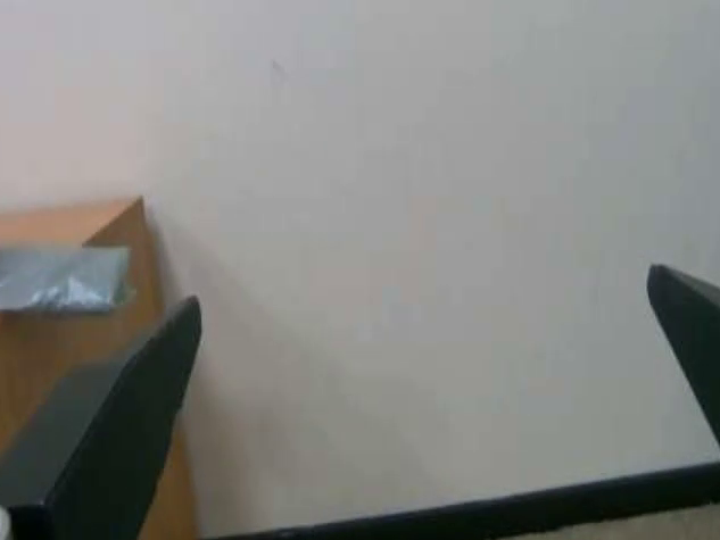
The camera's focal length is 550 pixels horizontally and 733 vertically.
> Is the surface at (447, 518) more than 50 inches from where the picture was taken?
no
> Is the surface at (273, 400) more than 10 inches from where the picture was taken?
yes
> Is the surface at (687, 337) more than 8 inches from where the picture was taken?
no
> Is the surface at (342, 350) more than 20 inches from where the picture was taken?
yes
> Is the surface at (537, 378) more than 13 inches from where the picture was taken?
yes
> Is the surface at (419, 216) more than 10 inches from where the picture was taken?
yes
